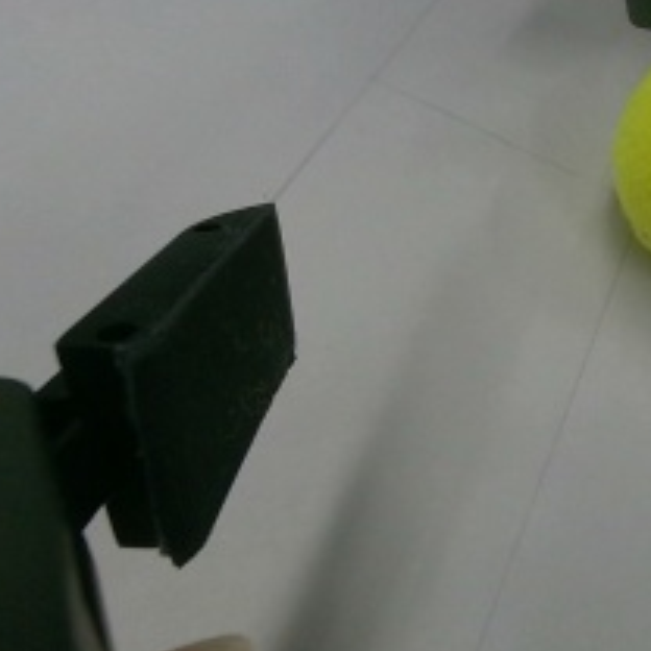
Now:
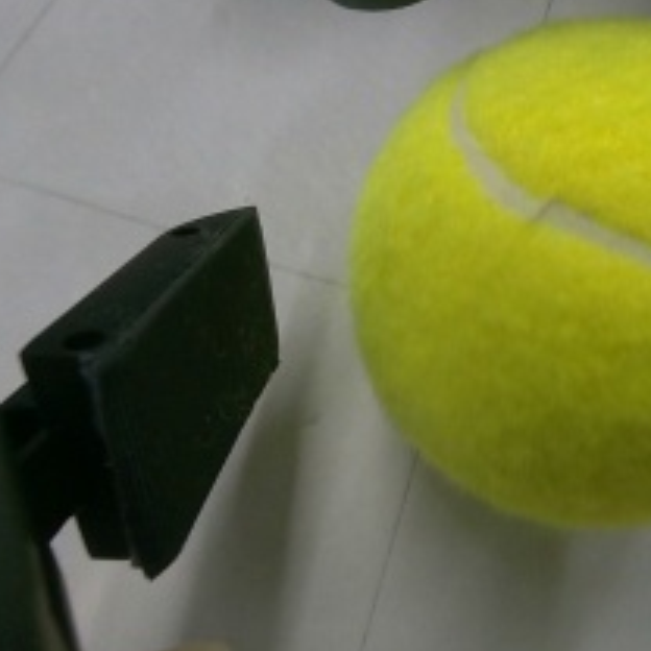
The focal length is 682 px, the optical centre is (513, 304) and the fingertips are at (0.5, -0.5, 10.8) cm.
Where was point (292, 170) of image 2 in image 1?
[553, 116]
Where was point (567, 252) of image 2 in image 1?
out of view
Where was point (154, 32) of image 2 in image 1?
[480, 36]
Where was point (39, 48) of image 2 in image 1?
[422, 34]
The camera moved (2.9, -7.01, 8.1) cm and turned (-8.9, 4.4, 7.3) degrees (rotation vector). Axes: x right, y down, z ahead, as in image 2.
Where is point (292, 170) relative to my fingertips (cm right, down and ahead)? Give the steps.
Same point in image 1: (553, 116)
Lens distortion: small
Without the rotation = (553, 116) rotated by (8.9, -4.4, -7.3) degrees = (469, -4)
Disparity in x = 469 - 292 = 177 px
Pixels from centre = 469 - 513 = -44 px
Depth = (focal length · move right - pixels from centre · move ahead) / disparity = (682 · 2.9 - (-44) · 8.1) / 177 = (1977.8 - (-356.4)) / 177 = 2334.2 / 177 = 13.2 cm
Right of the camera = (x - centre x) · depth / focal length = (292 - 513) · 13.2 / 682 = -4.3 cm
Down from the camera = (y - centre y) · depth / focal length = (170 - 304) · 13.2 / 682 = -2.6 cm
Offset = (right, down, depth) - fingertips = (-4.3, -2.6, 13.2) - (0.5, -0.5, 10.8) = (-4.8, -2.1, 2.4) cm
Between the fingers? no
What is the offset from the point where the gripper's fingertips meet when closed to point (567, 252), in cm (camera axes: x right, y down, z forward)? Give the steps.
Same point in image 1: out of view, so can't triangulate
Estimated depth ≈ 6.5 cm
Right of the camera = (x - centre x) · depth / focal length = (567 - 513) · 6.5 / 682 = 0.5 cm
Down from the camera = (y - centre y) · depth / focal length = (252 - 304) · 6.5 / 682 = -0.5 cm
Offset = (right, down, depth) - fingertips = (0.5, -0.5, 6.5) - (0.5, -0.5, 10.8) = (0.0, 0.0, -4.3) cm
Between the fingers? maybe
